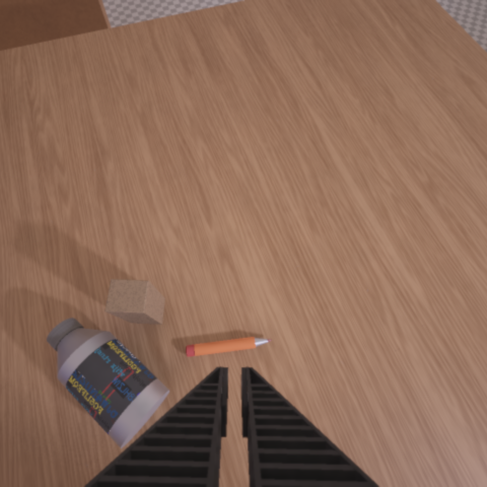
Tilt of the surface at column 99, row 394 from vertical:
79 degrees
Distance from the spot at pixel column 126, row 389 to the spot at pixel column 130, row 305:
69mm
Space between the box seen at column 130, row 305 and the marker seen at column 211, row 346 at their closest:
35mm
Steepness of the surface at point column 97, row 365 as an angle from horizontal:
16 degrees
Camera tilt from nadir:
22 degrees
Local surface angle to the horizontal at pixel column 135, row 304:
0 degrees
